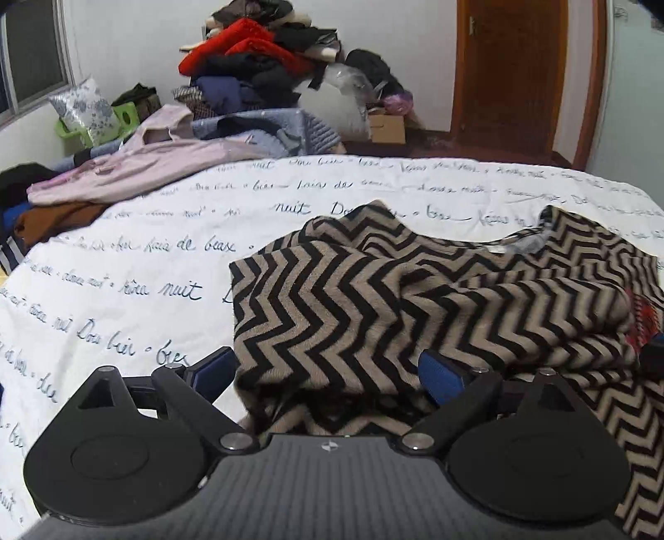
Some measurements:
- estimated depth of point (x=349, y=116): 1539 mm.
- d(point (x=251, y=35), the bed near (x=124, y=266)): 1491 mm.
- the green basket near (x=126, y=116) camera range: 1620 mm.
- the bed near (x=124, y=266) distance from viewpoint: 289 mm.
- farthest of point (x=251, y=35) and point (x=514, y=219): Point (x=251, y=35).
